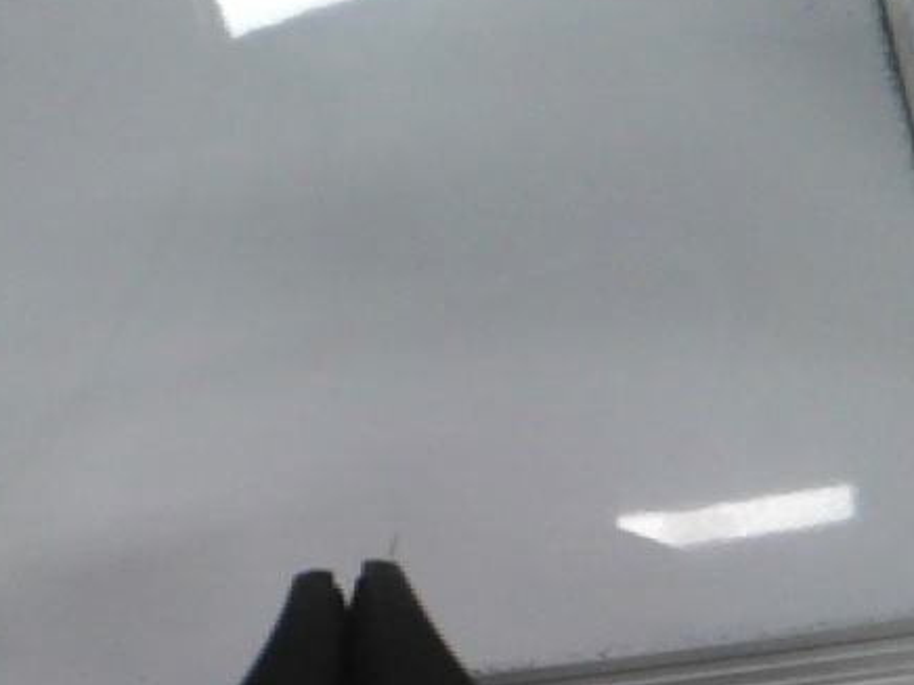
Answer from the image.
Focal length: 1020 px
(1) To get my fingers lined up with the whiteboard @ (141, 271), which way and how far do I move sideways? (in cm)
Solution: For the whiteboard @ (141, 271): 4 cm left.
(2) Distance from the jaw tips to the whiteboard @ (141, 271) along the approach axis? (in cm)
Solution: 10 cm forward.
